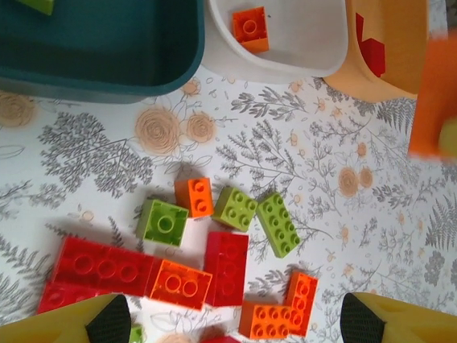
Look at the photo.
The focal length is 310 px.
Question: To close up the space between the gripper and the orange lego near <192, 192>, which way should the gripper move sideways?
A) right
B) left
Answer: B

Question: To widen the gripper's gap from the light green lego near <278, 227>, is a move to the left or to the right needed?
A) right
B) left
Answer: B

Question: Quick question: does the small orange plastic brick near <250, 26> need to move left to line up with the motionless gripper?
A) No
B) Yes
Answer: B

